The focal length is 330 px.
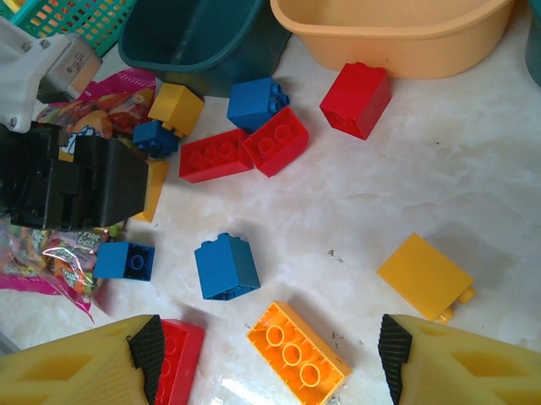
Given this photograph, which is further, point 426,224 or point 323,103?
point 323,103

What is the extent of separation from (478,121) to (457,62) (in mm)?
41

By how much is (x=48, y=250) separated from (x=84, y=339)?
294mm

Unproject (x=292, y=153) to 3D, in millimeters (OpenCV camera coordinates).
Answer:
(17, -41, 262)

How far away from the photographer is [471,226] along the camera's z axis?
7.98 inches

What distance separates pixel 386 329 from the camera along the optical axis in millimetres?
89

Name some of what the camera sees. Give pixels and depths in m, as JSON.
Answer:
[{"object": "orange brick", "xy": [297, 355], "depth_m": 0.210}, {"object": "red brick", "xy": [176, 364], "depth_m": 0.242}, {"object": "blue brick", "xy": [226, 267], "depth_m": 0.236}]

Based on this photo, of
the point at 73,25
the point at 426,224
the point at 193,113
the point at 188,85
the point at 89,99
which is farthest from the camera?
the point at 73,25

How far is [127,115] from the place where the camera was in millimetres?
337

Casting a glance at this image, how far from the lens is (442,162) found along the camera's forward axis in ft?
0.724

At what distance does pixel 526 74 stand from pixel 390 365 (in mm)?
223

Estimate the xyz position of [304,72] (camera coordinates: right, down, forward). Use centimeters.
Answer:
(3.0, -11.8, 29.3)

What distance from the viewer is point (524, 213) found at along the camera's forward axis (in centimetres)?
19.2

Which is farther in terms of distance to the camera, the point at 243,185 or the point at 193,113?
the point at 193,113

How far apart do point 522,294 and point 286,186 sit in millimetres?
167

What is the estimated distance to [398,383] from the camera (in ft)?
0.269

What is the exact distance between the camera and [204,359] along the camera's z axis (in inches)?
10.18

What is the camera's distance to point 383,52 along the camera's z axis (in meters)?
0.213
